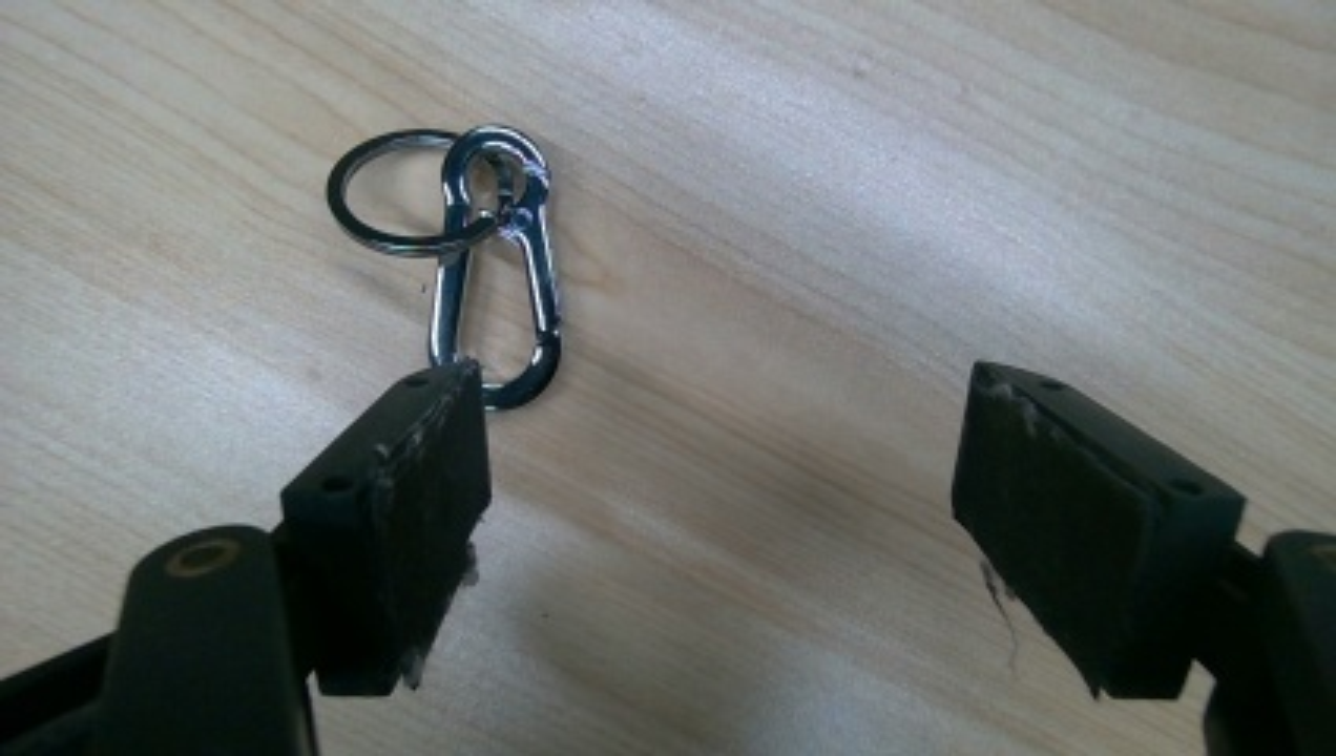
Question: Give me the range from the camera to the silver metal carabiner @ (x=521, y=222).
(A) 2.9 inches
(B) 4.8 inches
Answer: (B) 4.8 inches

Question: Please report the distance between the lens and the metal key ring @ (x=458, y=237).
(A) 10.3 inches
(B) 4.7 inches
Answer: (B) 4.7 inches

